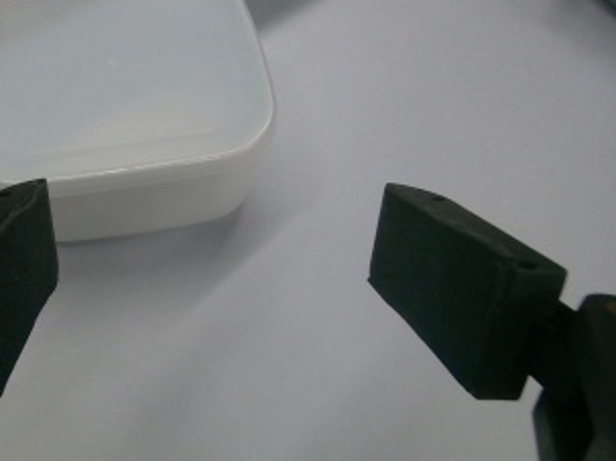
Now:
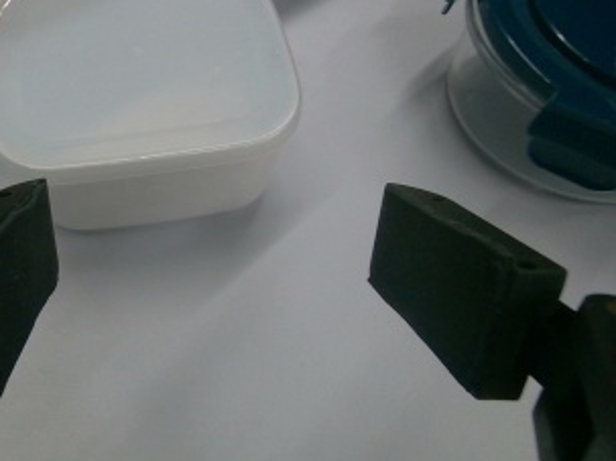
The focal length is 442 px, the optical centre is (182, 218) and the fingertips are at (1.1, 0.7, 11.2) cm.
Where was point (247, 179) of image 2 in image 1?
[226, 190]
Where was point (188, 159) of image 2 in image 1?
[164, 171]
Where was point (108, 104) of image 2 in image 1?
[84, 117]
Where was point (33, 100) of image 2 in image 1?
[7, 113]
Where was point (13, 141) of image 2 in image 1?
out of view
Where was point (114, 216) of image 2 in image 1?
[96, 227]
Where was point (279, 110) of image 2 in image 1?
[255, 122]
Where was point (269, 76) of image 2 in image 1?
[243, 88]
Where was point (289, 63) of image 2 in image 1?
[262, 76]
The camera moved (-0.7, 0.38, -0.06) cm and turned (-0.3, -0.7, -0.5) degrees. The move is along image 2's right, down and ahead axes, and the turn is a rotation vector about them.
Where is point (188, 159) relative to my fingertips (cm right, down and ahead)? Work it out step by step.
Match in image 1: (164, 171)
Lens distortion: small
Without the rotation = (164, 171) rotated by (0.3, 0.7, 0.5) degrees = (170, 169)
Disparity in x = 170 - 188 = -18 px
Pixels from centre = 170 - 182 = -12 px
Depth = (focal length * move right - pixels from centre * move ahead) / disparity = (442 * (-0.7) - (-12) * (-0.06)) / (-18) = (-309.4 - 0.72) / (-18) = -310.12 / (-18) = 17.2 cm
Right of the camera = (x - centre x) * depth / focal length = (188 - 182) * 17.2 / 442 = 0.2 cm
Down from the camera = (y - centre y) * depth / focal length = (159 - 218) * 17.2 / 442 = -2.3 cm
Offset = (right, down, depth) - fingertips = (0.2, -2.3, 17.2) - (1.1, 0.7, 11.2) = (-0.9, -3.0, 6.0) cm
Is that point where the fingertips would close? no
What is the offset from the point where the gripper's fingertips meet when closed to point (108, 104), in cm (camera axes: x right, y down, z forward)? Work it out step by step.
Match in image 1: (84, 117)
Lens distortion: small
Without the rotation = (84, 117) rotated by (0.3, 0.7, 0.5) degrees = (90, 114)
Disparity in x = 90 - 108 = -18 px
Pixels from centre = 90 - 182 = -92 px
Depth = (focal length * move right - pixels from centre * move ahead) / disparity = (442 * (-0.7) - (-92) * (-0.06)) / (-18) = (-309.4 - 5.52) / (-18) = -314.92 / (-18) = 17.5 cm
Right of the camera = (x - centre x) * depth / focal length = (108 - 182) * 17.5 / 442 = -2.9 cm
Down from the camera = (y - centre y) * depth / focal length = (104 - 218) * 17.5 / 442 = -4.5 cm
Offset = (right, down, depth) - fingertips = (-2.9, -4.5, 17.5) - (1.1, 0.7, 11.2) = (-4.0, -5.2, 6.3) cm
Is that point where the fingertips would close? no
